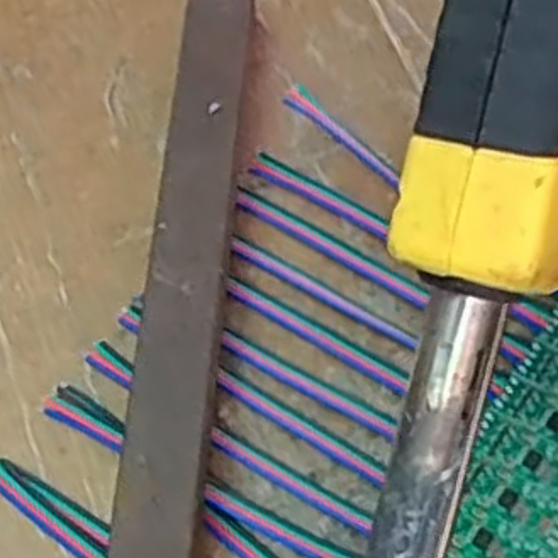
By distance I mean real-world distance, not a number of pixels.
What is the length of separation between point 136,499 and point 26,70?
0.153 m

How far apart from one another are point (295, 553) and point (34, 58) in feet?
0.581

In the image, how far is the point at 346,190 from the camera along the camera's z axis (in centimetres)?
30.1

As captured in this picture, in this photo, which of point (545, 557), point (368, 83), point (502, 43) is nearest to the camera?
point (502, 43)

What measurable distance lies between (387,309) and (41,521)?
10.6 centimetres

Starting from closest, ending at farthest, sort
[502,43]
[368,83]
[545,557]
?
[502,43]
[545,557]
[368,83]

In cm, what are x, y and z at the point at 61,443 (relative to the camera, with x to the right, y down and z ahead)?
(-5.6, 4.2, 26.4)

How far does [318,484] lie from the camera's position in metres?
0.257

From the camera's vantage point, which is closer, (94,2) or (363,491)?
(363,491)

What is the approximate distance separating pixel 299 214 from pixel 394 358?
0.170ft

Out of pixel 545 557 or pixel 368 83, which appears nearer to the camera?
pixel 545 557

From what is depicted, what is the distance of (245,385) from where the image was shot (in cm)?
27.0

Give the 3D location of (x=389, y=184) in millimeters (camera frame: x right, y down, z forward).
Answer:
(32, -27, 300)

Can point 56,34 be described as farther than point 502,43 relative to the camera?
Yes

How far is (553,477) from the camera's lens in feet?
0.825

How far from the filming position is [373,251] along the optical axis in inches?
11.40

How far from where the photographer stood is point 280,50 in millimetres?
327

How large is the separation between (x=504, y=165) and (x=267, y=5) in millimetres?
186

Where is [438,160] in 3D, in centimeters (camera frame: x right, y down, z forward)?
(2.6, -2.0, 17.4)

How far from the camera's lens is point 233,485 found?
0.846 feet

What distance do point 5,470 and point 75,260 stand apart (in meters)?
0.064

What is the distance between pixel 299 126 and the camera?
31.1 cm

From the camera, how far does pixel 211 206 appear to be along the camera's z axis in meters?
0.279
